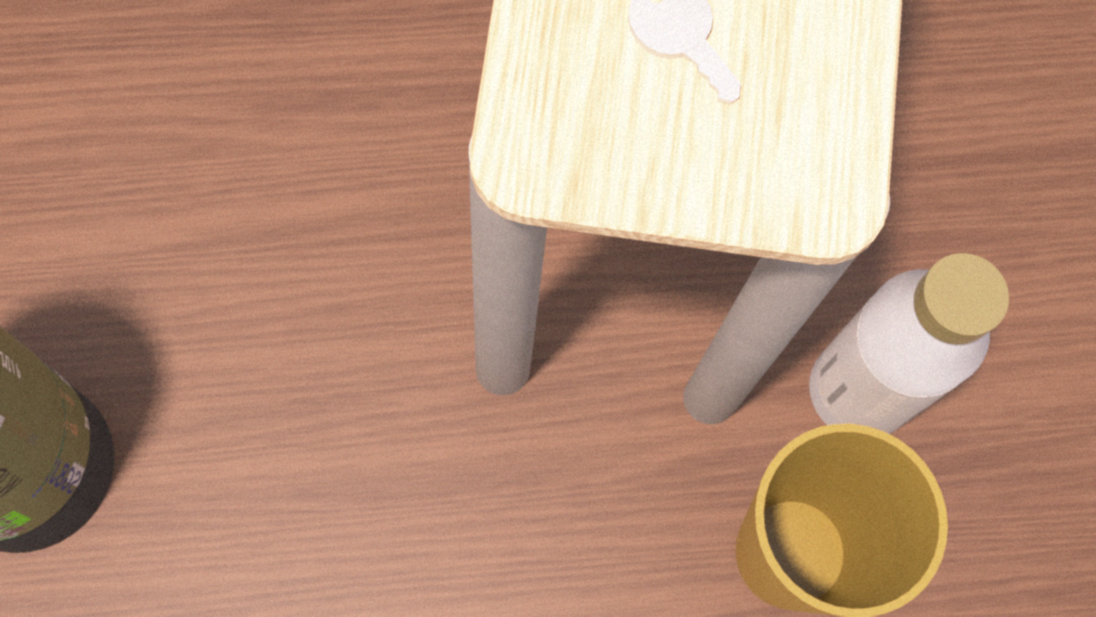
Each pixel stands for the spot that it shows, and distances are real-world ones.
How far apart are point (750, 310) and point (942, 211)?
222 mm

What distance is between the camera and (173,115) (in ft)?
2.16

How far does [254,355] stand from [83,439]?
0.09 meters

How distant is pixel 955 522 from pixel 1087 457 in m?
0.07

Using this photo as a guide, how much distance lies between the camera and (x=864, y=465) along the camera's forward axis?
21.63 inches

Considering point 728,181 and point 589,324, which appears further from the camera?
point 589,324

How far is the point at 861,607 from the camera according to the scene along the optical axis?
51.4 centimetres

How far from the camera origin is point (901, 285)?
1.732 feet

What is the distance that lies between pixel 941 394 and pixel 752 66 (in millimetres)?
201

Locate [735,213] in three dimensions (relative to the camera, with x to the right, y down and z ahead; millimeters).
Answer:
(51, -26, 388)

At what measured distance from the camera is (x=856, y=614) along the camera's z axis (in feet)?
1.65

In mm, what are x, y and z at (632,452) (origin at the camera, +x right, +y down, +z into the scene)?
(37, 63, 623)

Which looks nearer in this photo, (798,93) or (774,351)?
(798,93)

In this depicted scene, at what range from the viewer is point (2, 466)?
492 mm

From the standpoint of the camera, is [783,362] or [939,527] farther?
[783,362]

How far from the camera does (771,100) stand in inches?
15.68

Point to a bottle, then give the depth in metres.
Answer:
(910, 344), 0.518 metres

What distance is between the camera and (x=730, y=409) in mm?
601
